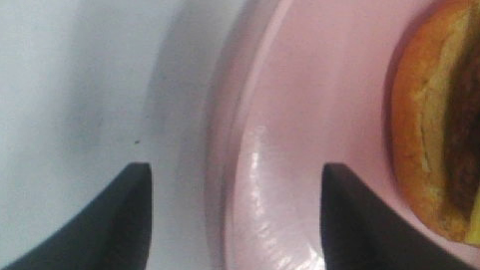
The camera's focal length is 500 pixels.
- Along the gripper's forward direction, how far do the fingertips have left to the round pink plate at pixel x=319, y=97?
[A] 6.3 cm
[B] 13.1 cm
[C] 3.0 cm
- A
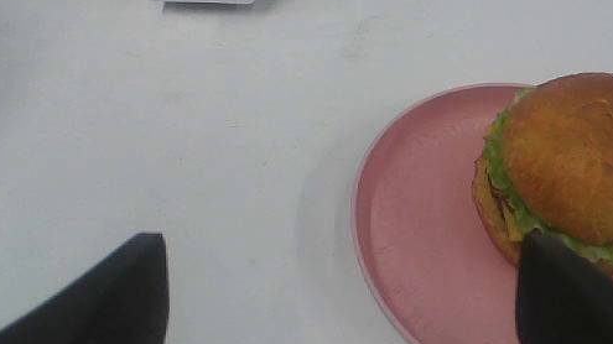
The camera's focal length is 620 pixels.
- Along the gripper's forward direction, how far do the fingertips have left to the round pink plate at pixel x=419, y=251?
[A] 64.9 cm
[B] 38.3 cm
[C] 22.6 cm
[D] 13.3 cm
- C
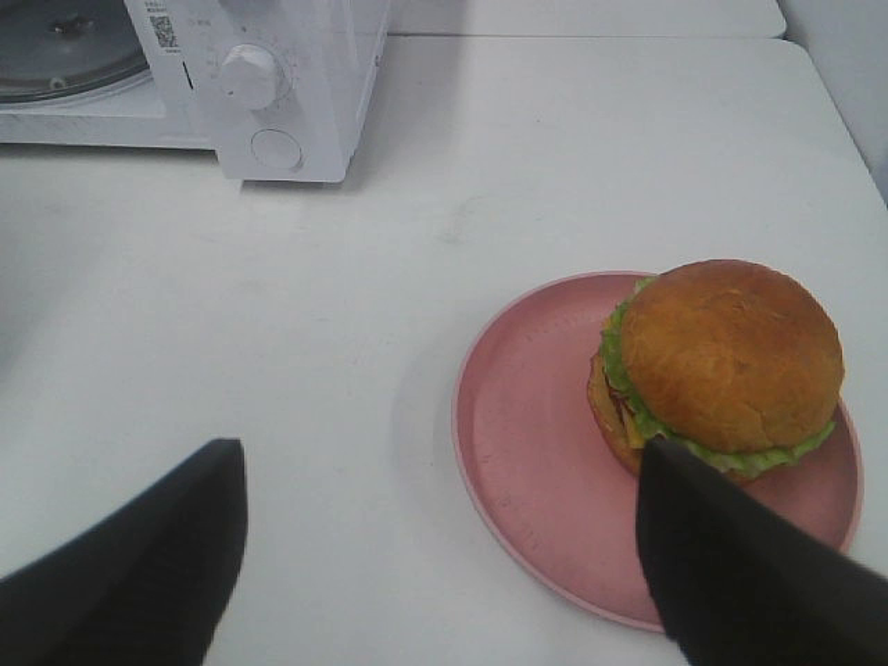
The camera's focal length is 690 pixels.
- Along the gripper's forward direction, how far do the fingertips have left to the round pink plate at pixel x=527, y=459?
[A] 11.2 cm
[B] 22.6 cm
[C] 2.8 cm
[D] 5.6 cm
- B
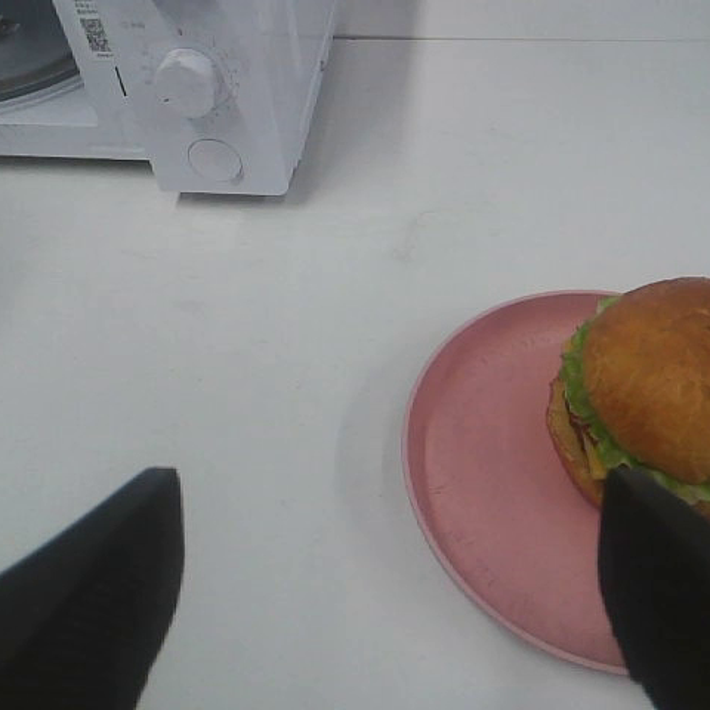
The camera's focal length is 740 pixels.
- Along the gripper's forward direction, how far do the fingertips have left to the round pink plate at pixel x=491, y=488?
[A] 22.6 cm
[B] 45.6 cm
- A
